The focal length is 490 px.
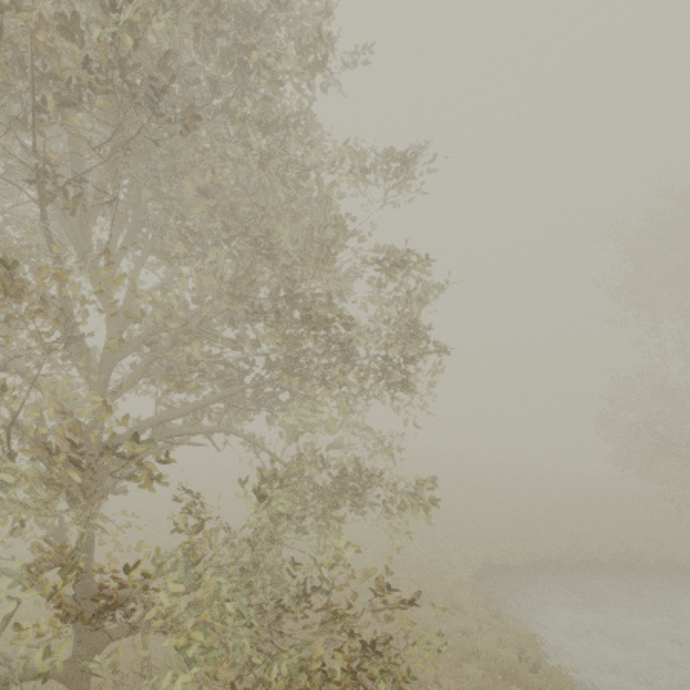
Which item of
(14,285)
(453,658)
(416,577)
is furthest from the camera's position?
(416,577)

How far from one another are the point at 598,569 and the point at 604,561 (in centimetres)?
110

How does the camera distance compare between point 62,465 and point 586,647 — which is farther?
point 586,647

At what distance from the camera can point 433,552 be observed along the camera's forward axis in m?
19.0

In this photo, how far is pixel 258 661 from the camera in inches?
224

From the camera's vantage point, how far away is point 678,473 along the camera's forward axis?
25.9 m

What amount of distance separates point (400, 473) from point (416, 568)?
61.1 ft

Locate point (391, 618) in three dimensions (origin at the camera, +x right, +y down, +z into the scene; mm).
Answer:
(609, 3797, 6773)

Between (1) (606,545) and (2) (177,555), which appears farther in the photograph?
(1) (606,545)

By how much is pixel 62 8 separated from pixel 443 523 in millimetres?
22798

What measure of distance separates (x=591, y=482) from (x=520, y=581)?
22105mm

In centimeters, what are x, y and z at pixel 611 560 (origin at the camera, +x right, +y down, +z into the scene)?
(1041, 861, 2042)

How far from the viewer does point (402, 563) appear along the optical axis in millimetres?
17723

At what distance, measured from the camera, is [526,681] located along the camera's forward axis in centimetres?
1123

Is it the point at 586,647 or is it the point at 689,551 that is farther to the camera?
the point at 689,551

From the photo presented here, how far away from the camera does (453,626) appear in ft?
43.6

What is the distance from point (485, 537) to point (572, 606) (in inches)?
227

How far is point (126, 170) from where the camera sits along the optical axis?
24.9 feet

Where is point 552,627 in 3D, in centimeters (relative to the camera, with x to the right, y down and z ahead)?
(590, 821, 1463)

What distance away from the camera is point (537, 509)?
25.8 meters

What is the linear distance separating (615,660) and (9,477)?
15.0m

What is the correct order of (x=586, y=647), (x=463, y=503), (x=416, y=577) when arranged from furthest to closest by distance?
(x=463, y=503)
(x=416, y=577)
(x=586, y=647)

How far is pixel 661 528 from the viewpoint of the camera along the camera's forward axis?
79.7 feet
